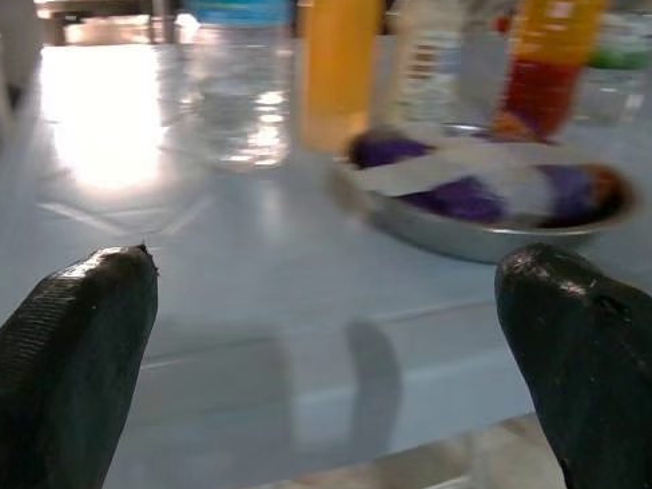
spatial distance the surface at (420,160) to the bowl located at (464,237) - 6.2cm
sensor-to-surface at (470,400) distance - 23.1cm
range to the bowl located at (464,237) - 27.8cm
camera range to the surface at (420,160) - 31.9cm
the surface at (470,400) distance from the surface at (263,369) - 8.9cm
